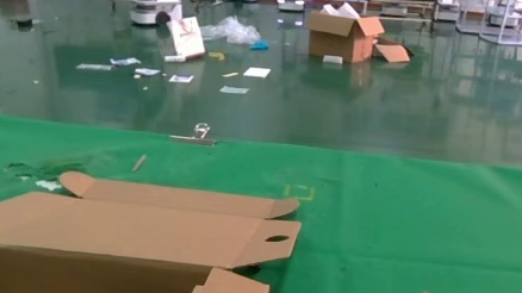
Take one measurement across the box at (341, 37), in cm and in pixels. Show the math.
Physical size ~ 54.2 cm
Endpoints: (310, 35), (372, 40)
Size in the image = sqrt((372 - 310)**2 + (40 - 35)**2) = 62 px
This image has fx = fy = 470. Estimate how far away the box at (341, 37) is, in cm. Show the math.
Distance from the camera = focal length * physical size / size in the image = 470 * 54.2 / 62 = 410.9 cm
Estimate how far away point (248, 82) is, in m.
3.503
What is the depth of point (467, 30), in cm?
523.4
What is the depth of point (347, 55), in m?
4.020
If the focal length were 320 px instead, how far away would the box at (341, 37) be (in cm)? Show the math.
Distance from the camera = focal length * physical size / size in the image = 320 * 54.2 / 62 = 279.7 cm
